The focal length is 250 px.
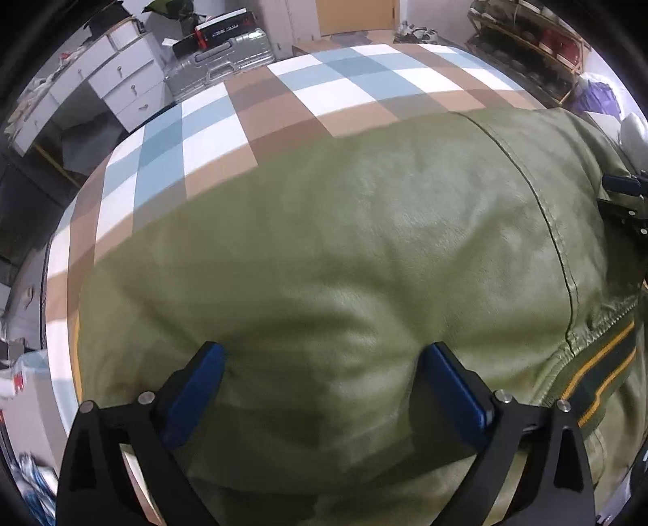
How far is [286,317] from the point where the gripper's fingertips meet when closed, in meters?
0.031

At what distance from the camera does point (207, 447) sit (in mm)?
89

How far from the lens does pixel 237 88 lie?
0.210 m

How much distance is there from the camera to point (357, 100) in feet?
0.579

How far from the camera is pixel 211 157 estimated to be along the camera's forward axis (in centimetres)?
16.7

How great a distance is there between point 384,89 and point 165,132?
8.98 inches

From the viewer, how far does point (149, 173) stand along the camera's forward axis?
0.568 feet

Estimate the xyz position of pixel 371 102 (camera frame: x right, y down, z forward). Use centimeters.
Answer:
(4.1, -14.7, 17.4)

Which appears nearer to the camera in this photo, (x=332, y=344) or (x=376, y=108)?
(x=332, y=344)

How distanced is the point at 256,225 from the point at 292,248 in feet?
0.082

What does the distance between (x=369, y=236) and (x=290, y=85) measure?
0.197 meters

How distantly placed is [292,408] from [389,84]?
0.268 m

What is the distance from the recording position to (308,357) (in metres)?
0.103

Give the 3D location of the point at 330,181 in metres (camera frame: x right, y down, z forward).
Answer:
(0.003, -0.050, 0.128)

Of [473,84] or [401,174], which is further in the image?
[473,84]

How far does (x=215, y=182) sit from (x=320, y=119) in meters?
0.093

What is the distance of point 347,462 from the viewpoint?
0.281 feet

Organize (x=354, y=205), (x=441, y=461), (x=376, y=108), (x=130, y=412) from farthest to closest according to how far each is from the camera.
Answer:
(x=376, y=108) → (x=354, y=205) → (x=441, y=461) → (x=130, y=412)

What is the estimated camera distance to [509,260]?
108mm

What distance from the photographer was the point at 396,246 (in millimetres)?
113

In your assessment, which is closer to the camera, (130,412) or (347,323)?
(130,412)

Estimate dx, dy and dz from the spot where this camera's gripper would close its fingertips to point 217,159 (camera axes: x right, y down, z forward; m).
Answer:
(-0.081, -0.123, 0.035)

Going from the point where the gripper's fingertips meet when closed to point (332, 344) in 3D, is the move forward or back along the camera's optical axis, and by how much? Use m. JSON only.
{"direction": "back", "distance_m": 0.027}

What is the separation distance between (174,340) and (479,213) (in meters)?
0.178

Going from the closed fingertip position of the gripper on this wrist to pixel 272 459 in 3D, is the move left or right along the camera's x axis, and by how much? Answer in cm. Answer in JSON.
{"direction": "left", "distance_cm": 2.3}

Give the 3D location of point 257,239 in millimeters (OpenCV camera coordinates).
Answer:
(-34, -18, 123)

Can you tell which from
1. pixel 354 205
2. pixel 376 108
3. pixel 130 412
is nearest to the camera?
pixel 130 412
